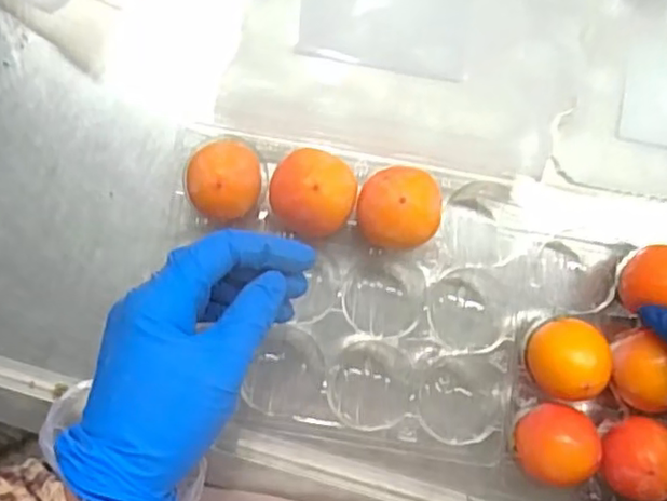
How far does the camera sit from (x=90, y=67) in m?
0.406

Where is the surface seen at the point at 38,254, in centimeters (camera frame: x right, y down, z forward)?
(-16.4, 0.2, 39.5)

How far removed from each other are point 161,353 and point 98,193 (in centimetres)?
16.0

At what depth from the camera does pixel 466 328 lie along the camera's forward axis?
1.326 ft

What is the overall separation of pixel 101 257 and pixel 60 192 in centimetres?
4.3

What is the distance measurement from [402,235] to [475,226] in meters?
0.071

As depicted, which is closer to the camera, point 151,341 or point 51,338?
point 151,341

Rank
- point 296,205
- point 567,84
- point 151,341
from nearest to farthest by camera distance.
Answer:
point 151,341 → point 296,205 → point 567,84

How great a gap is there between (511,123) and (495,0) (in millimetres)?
70

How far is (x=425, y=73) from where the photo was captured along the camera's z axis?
15.67 inches

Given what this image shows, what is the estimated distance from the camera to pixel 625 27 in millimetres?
406

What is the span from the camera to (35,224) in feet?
1.297

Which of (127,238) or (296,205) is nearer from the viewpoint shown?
(296,205)

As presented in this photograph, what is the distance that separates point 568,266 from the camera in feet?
1.323

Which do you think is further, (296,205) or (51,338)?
(51,338)

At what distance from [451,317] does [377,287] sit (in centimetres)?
4.7

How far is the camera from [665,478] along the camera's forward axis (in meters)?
0.350

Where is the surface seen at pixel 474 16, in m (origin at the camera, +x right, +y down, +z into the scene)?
(0.078, -0.130, 0.396)

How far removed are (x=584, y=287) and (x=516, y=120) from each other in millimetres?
101

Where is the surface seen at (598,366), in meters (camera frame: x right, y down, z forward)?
(0.133, 0.058, 0.357)

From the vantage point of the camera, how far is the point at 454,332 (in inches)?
15.94

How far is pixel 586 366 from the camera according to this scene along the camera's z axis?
0.355 meters

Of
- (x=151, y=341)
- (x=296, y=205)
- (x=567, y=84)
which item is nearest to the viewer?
(x=151, y=341)
